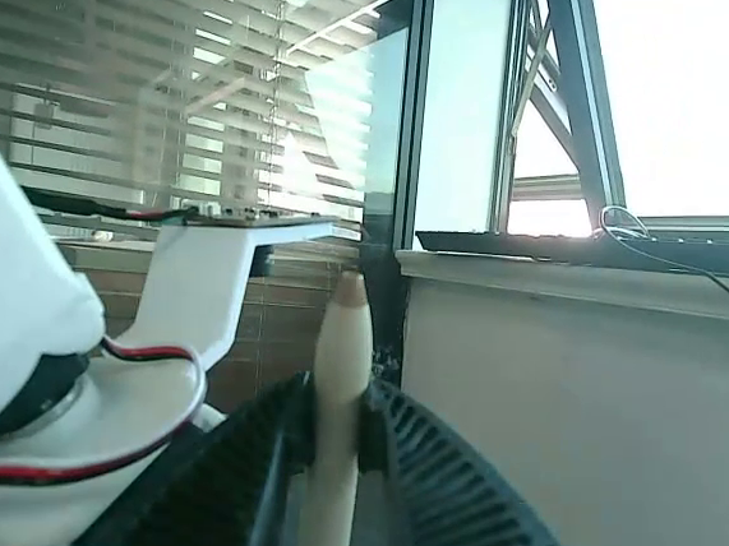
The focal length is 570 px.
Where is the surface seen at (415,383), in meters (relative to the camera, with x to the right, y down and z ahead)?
(0.066, 0.142, 0.735)

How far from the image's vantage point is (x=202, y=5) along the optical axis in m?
0.64

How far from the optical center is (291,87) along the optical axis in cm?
70.1

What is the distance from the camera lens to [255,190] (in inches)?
26.78

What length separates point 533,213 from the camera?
38.67 inches

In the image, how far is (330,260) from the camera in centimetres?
73.9

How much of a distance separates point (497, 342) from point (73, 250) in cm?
44.7

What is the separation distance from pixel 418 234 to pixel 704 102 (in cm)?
44.6

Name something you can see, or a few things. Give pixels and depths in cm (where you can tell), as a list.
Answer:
- thin cable (720, 282)
- bright window (674, 88)
- sill (586, 272): 49.3 cm
- cream-coloured pen (337, 407): 12.3 cm

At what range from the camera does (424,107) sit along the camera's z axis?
78.4cm

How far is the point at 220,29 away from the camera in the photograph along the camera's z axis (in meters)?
0.65

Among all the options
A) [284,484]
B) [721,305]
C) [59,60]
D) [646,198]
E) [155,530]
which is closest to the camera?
[155,530]

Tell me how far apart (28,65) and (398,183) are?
0.43 metres

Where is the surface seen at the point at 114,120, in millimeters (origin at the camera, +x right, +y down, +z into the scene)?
(-254, -155, 593)

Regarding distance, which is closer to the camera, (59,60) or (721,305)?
(721,305)

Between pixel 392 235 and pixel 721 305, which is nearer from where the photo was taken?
pixel 721 305

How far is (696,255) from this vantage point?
0.41 metres

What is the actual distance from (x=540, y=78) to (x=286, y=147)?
47.7cm
